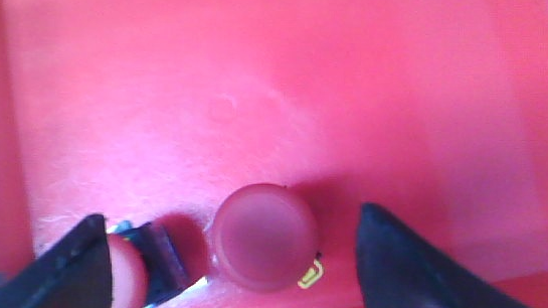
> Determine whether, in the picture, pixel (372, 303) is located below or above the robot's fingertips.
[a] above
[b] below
b
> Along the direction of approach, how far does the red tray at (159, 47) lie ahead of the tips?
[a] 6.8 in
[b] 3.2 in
a
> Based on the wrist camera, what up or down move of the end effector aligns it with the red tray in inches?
0.3 in up
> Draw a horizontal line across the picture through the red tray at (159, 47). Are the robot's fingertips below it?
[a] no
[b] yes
b
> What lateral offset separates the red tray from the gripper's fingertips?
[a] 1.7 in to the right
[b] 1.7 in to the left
b
